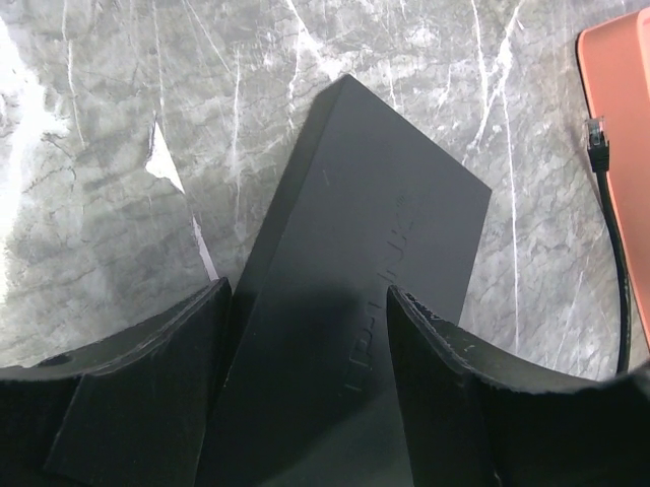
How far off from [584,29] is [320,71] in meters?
0.260

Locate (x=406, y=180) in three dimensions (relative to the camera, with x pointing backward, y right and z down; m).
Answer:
(-0.171, 0.036, -0.028)

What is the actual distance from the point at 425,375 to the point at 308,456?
0.069 meters

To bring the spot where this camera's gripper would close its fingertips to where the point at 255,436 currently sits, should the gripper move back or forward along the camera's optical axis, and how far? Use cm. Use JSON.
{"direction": "back", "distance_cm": 2.0}

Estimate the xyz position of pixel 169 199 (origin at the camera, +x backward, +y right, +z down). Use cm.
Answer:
(-14.5, -5.7, -1.7)

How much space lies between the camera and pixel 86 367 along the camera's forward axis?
0.071 m

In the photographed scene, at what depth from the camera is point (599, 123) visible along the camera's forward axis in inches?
12.00

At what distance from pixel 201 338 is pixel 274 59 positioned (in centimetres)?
12.1

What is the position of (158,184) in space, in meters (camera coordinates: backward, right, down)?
(-0.144, -0.060, -0.022)

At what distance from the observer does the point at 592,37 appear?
30.0cm

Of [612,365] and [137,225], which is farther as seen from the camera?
[612,365]

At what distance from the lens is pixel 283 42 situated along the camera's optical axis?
0.570 feet

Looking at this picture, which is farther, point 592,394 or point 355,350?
point 355,350

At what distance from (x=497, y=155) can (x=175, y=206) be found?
0.198m

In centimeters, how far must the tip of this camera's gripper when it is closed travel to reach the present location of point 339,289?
1.2

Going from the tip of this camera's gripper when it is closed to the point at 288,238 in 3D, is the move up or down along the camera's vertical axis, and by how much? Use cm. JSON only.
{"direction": "up", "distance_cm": 2.0}

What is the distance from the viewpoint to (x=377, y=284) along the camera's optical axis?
15.9 cm

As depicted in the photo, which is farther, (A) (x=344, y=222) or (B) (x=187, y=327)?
(A) (x=344, y=222)

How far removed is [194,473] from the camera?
0.113 metres

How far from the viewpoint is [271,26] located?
0.560 feet

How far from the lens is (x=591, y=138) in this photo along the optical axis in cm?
30.3

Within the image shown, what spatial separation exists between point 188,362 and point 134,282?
0.154ft

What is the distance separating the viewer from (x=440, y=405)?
82mm

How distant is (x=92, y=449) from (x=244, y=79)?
0.465 feet

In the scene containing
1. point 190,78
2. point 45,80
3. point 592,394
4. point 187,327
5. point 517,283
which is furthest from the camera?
point 517,283

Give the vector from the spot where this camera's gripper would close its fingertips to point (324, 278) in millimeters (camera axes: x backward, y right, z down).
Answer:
(2, 6, -6)

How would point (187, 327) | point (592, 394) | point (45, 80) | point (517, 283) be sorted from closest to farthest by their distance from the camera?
point (592, 394) < point (187, 327) < point (45, 80) < point (517, 283)
